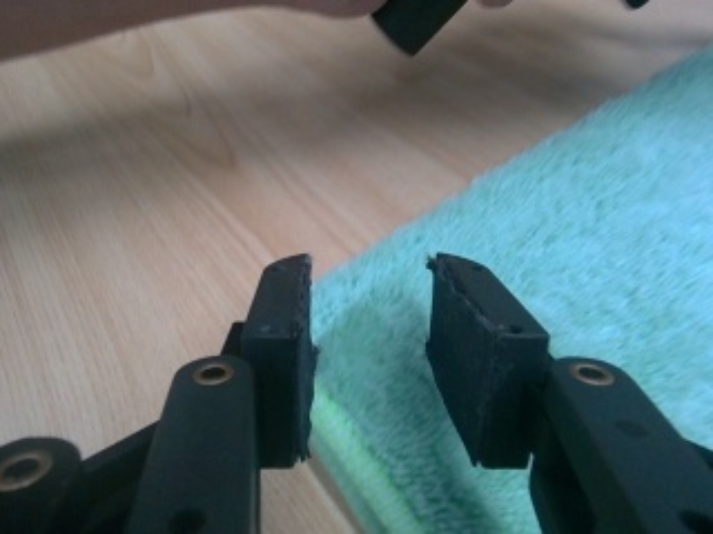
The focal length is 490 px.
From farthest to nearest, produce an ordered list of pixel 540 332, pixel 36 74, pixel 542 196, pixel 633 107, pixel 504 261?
1. pixel 36 74
2. pixel 633 107
3. pixel 542 196
4. pixel 504 261
5. pixel 540 332

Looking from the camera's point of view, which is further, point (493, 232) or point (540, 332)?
point (493, 232)

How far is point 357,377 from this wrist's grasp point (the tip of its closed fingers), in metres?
0.020

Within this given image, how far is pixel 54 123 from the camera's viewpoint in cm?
19.7

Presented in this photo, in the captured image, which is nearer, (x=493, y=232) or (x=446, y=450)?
(x=446, y=450)

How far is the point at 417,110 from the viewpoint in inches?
7.40

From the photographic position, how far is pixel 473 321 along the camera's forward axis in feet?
0.260

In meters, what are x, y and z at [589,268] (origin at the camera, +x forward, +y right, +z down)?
(0.122, 0.057, 0.000)

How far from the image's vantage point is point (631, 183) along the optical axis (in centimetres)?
15.0

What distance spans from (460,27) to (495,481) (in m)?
0.201

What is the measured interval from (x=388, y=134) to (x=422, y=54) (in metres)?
0.056

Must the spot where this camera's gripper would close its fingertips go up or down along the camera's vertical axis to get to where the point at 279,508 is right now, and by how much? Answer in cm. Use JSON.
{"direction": "down", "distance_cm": 4.7}

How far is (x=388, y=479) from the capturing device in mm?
89

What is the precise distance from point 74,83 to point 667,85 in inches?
9.72

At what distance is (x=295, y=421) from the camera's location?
0.245 ft

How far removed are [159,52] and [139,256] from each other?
0.419 feet

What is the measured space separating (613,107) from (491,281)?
5.05 inches

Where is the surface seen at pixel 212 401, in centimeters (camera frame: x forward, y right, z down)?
(6.2, -1.9, 1.7)

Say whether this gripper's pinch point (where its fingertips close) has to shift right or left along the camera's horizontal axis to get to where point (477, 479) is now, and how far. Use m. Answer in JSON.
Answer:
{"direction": "right", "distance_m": 0.019}

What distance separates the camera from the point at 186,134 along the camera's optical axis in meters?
0.187

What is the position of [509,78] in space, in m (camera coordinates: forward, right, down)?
(0.197, 0.061, -0.075)

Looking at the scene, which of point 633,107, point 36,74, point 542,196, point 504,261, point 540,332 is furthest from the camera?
point 36,74

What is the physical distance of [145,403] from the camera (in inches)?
4.80

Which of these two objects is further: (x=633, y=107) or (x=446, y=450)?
(x=633, y=107)

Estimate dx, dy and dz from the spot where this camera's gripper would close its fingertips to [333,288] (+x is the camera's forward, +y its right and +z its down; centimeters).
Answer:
(1.3, -0.9, -0.1)

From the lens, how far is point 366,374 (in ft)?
0.335

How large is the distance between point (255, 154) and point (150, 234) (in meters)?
0.048
